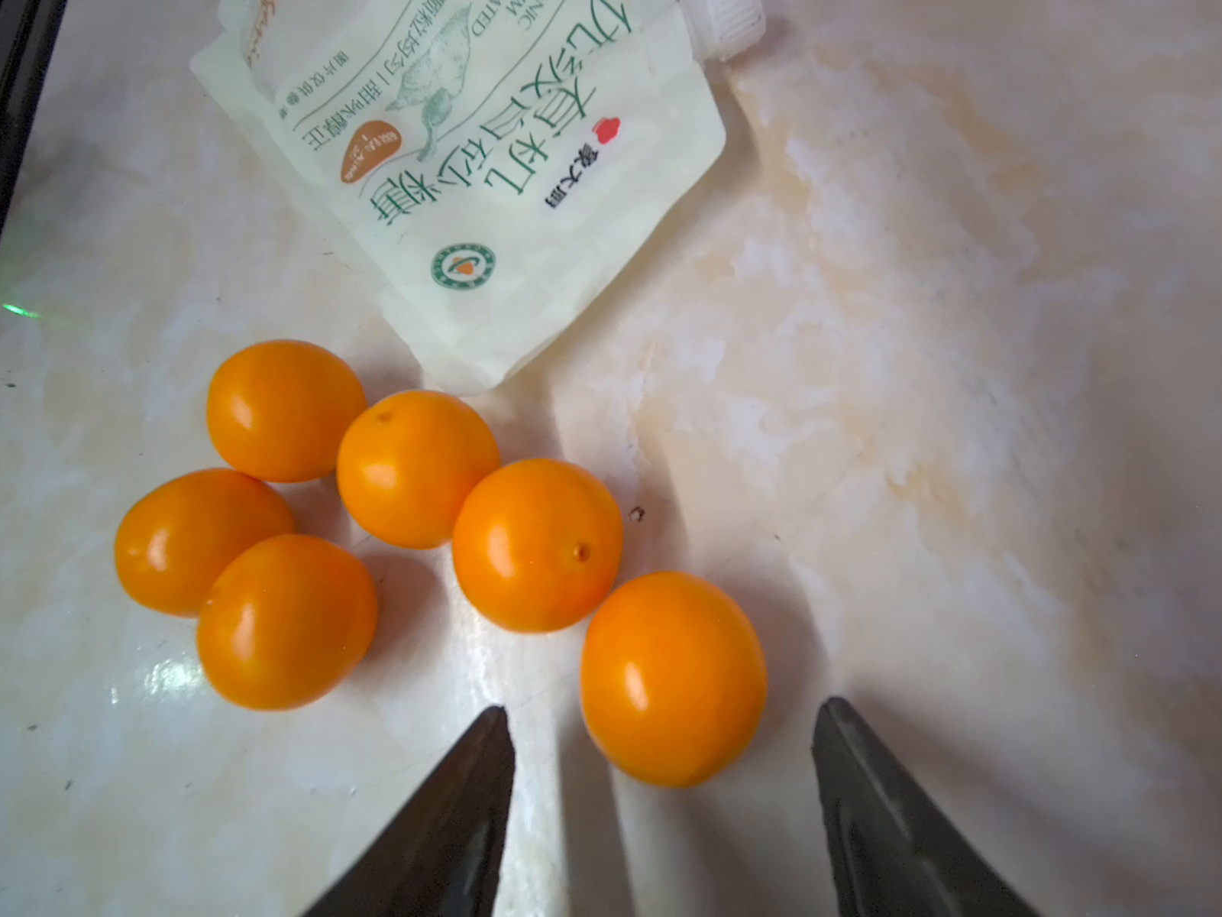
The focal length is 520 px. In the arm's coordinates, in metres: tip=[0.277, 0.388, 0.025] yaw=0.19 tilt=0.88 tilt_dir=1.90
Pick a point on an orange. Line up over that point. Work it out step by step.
Orange: pixel (186, 529)
Where the gripper would land: (658, 730)
Error right in the picture ≈ -0.102 m
Error up in the picture ≈ 0.036 m
Picture right, in the arm's axes = (cos(yaw), sin(yaw)) = (cos(0.19), sin(0.19)) = (0.982, 0.189)
Picture up, in the arm's axes = (-sin(yaw), cos(yaw)) = (-0.189, 0.982)
Move = error right * picture right + error up * picture up = -0.102 * (0.982, 0.189) + 0.036 * (-0.189, 0.982) = (-0.107, 0.016) m
Target = tip + move = (0.277, 0.388) + (-0.107, 0.016) = (0.170, 0.404) m
Distance to move = sqrt((-0.107)^2 + 0.016^2) = 0.108 m
Already lined up (within 0.02 m)? 0.108 >= 0.02, so no
